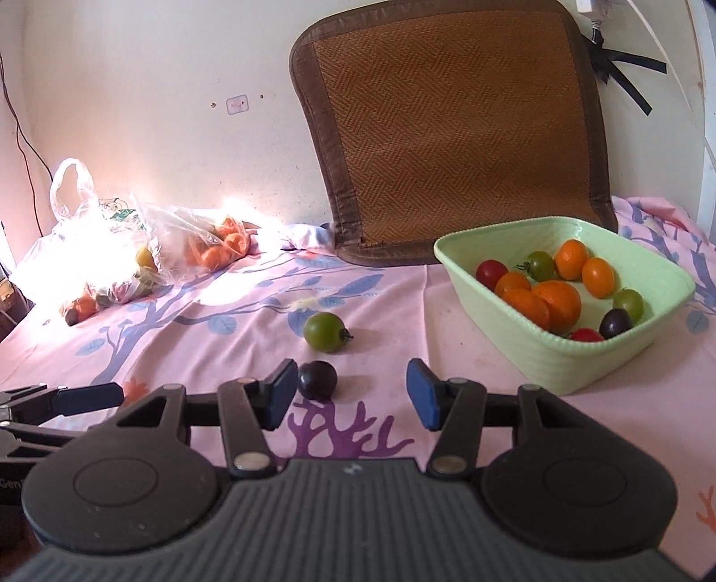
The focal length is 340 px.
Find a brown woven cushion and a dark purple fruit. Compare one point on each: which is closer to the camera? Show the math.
Brown woven cushion: pixel (452, 130), depth ≈ 35.6 cm
Dark purple fruit: pixel (317, 379), depth ≈ 19.2 cm
Compare the depths: 19.2 < 35.6
Closer: dark purple fruit
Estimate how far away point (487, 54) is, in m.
0.30
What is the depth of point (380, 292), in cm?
30.2
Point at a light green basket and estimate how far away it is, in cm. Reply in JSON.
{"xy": [551, 354], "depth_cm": 14.2}
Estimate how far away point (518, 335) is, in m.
0.17
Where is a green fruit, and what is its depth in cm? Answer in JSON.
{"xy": [323, 331], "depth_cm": 23.0}
